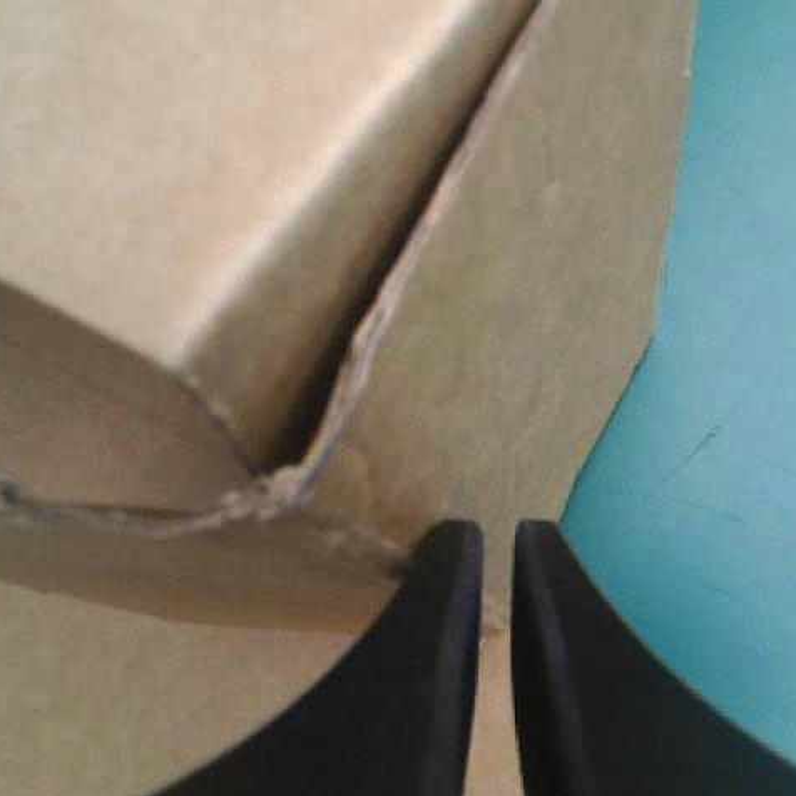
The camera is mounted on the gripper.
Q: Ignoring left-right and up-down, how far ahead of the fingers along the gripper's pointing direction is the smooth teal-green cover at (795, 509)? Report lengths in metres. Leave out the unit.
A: 0.113
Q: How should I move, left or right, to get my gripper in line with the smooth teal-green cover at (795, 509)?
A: right
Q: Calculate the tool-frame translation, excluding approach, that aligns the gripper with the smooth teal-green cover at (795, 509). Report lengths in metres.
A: 0.090 right, then 0.055 down
